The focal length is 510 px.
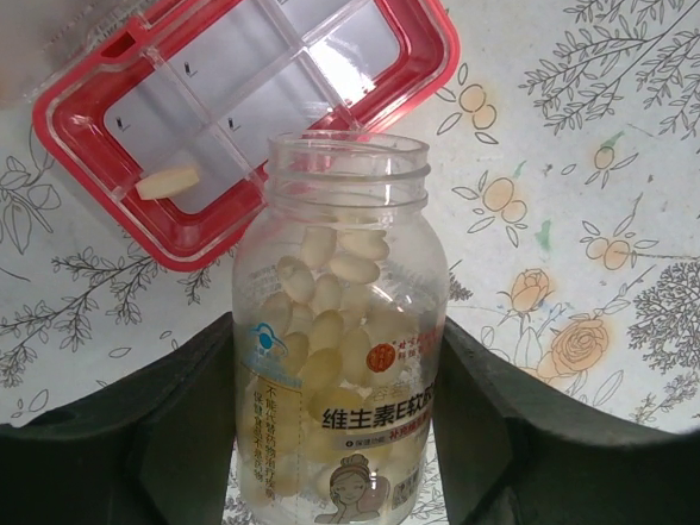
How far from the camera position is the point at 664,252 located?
214 millimetres

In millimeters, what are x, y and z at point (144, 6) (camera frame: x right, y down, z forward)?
(-61, -76, 149)

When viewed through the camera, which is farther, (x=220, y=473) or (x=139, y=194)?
(x=139, y=194)

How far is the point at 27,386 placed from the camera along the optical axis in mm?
185

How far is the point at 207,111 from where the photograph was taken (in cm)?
15.8

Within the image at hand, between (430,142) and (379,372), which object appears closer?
(379,372)

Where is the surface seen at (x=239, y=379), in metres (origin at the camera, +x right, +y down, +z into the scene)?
(-0.025, 0.026, 0.115)

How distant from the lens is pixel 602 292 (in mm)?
215

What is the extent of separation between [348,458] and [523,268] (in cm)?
12.5

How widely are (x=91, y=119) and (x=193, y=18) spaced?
0.043 metres

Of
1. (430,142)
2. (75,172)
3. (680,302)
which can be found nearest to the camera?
(75,172)

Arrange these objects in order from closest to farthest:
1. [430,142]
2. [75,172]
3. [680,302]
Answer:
1. [75,172]
2. [430,142]
3. [680,302]

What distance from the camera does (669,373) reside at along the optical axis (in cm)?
23.9

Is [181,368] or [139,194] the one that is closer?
[181,368]

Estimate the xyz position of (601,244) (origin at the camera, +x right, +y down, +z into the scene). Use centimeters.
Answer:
(10.1, -0.7, 20.7)

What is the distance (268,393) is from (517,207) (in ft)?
0.419

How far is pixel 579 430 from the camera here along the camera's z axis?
66 millimetres

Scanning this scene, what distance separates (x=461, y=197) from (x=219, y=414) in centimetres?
11.8

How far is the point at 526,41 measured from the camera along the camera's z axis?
17.2 centimetres

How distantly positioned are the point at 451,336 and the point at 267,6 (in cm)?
10.9

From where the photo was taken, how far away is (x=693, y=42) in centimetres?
18.3

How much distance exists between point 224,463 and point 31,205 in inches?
4.29

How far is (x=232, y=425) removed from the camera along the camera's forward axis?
0.124m
